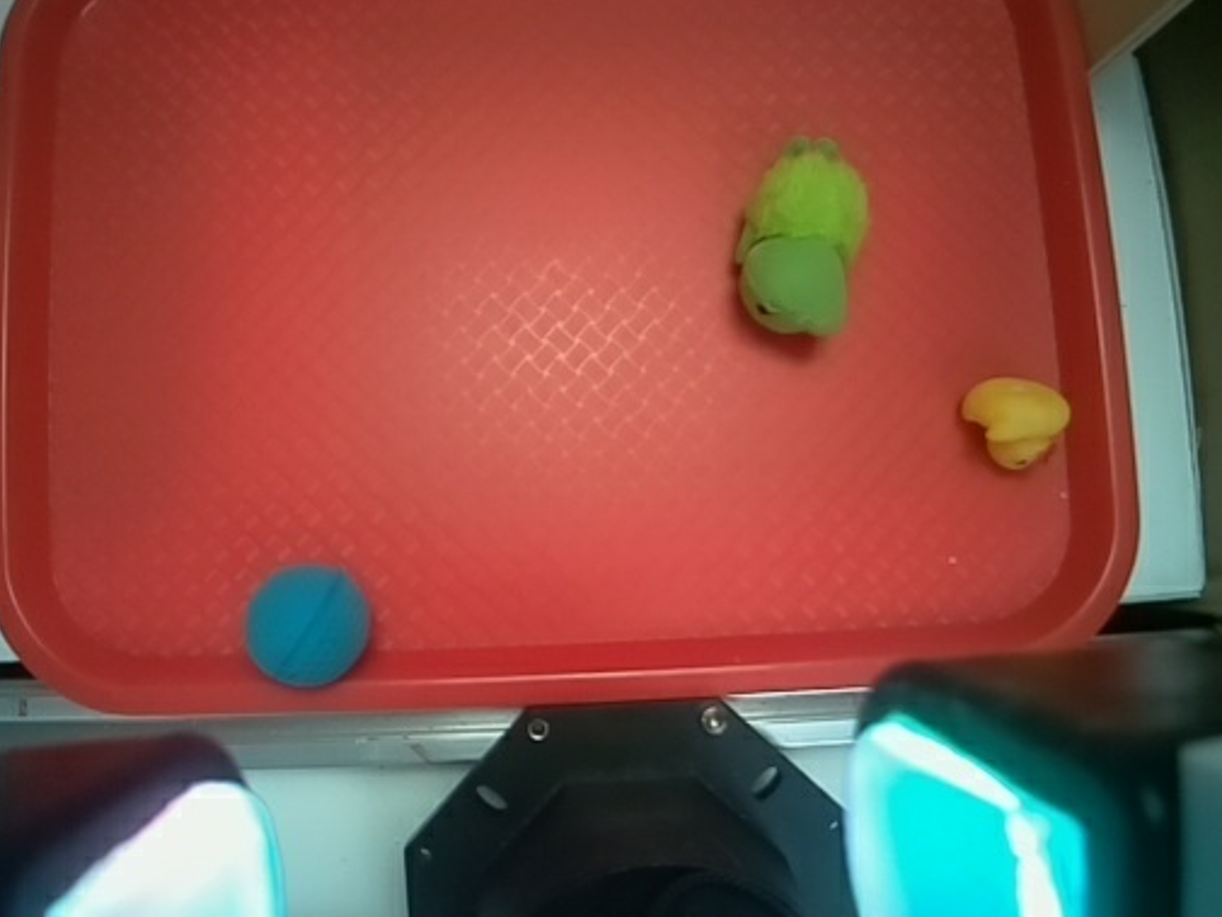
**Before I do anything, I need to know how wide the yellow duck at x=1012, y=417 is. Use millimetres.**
Around 33 millimetres

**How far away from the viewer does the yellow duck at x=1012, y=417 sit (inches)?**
Around 11.6 inches

